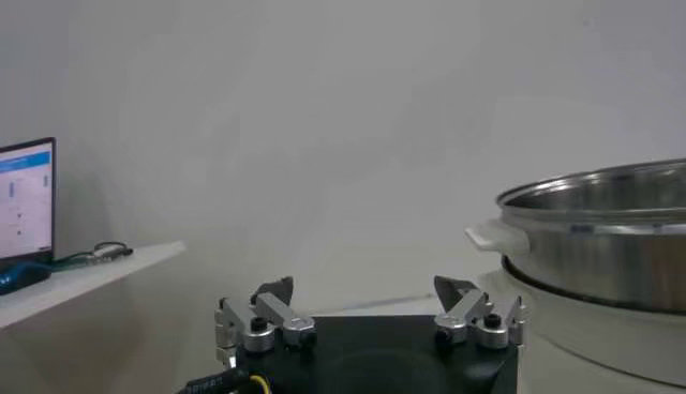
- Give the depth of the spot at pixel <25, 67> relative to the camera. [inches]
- Roughly 30.0 in.
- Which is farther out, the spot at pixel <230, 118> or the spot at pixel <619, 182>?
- The spot at pixel <230, 118>.
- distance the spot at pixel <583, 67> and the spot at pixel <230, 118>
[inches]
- Roughly 26.6 in.
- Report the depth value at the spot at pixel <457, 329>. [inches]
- Roughly 6.0 in.
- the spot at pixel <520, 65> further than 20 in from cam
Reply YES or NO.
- YES.
